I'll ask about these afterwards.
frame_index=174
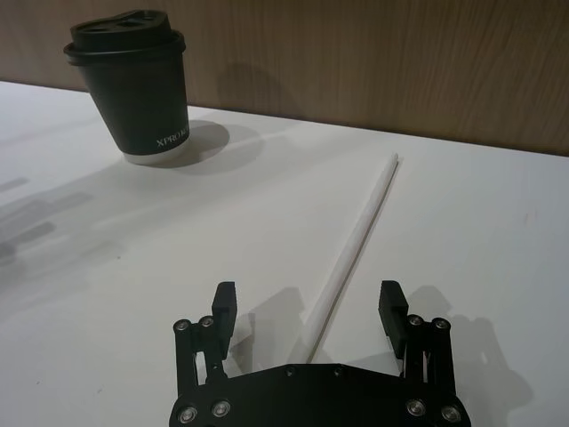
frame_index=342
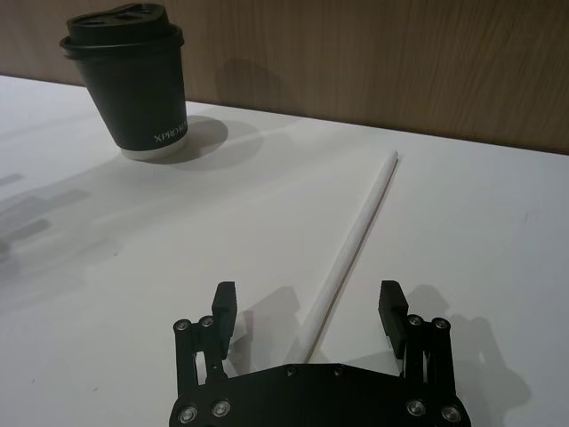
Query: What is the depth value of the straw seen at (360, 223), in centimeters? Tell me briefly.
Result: 22.8 cm or so.
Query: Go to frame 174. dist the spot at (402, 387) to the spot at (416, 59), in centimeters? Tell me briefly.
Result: About 28.6 cm.
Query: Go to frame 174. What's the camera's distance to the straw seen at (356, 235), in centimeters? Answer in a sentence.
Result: I'd estimate 23.0 cm.
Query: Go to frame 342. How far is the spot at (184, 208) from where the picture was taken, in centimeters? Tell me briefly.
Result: Around 25.0 cm.
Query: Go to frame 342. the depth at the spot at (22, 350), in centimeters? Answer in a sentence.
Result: The camera is 17.4 cm from the spot at (22, 350).
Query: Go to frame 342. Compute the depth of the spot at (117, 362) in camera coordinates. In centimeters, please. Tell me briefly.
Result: Maybe 16.9 cm.
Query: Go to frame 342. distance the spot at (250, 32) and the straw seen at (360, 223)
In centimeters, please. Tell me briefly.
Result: Just about 23.3 cm.
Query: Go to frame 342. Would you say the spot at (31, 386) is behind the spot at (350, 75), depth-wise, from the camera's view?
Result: no
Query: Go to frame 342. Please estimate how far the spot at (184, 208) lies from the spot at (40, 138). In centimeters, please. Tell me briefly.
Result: Estimated: 21.3 cm.
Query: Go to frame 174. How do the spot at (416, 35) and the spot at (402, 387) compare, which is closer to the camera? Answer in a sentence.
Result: I'd say the spot at (402, 387).
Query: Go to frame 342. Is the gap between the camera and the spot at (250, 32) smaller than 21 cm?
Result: no
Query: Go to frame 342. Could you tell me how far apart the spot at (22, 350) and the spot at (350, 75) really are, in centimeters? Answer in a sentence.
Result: It's about 32.3 cm.
